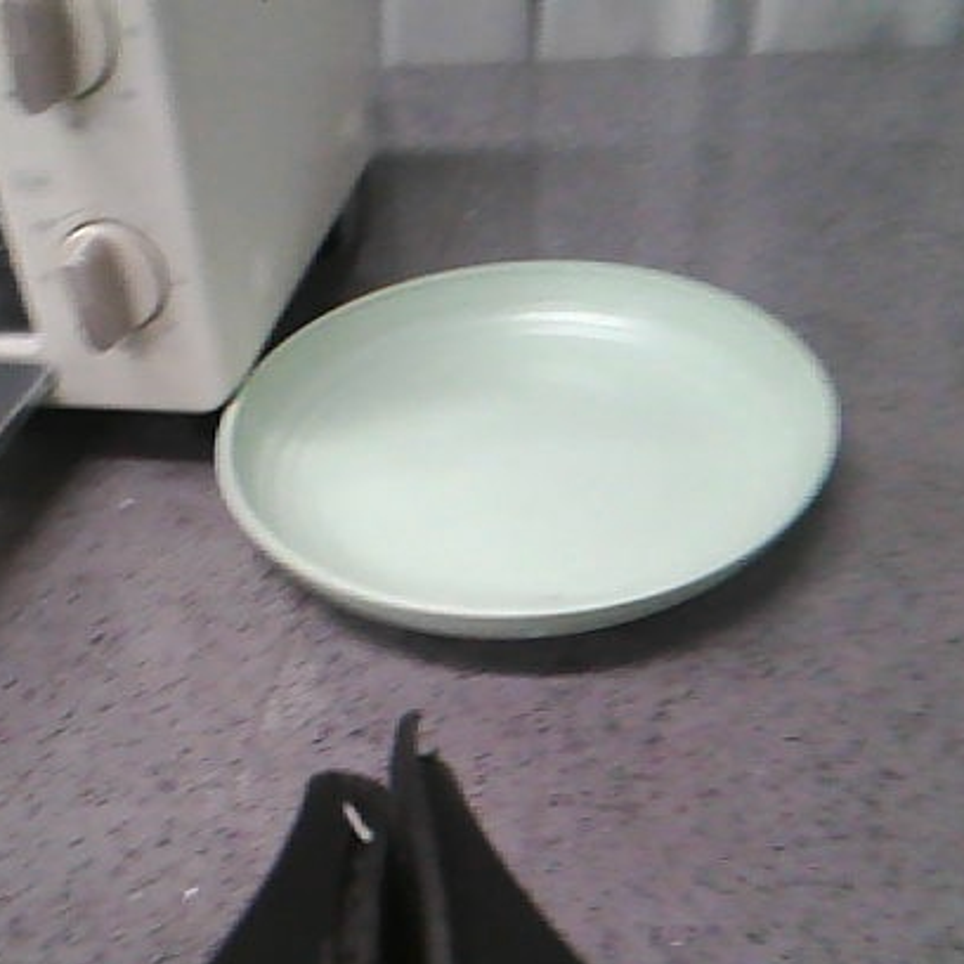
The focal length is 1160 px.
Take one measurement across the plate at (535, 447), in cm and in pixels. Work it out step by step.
Actual size ~ 19.0 cm
Opposite edges: (218, 450), (835, 450)
Apparent size = 835 - 218 = 617 px
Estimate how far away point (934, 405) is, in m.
0.404
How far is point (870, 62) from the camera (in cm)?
64.5
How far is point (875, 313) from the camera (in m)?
0.453
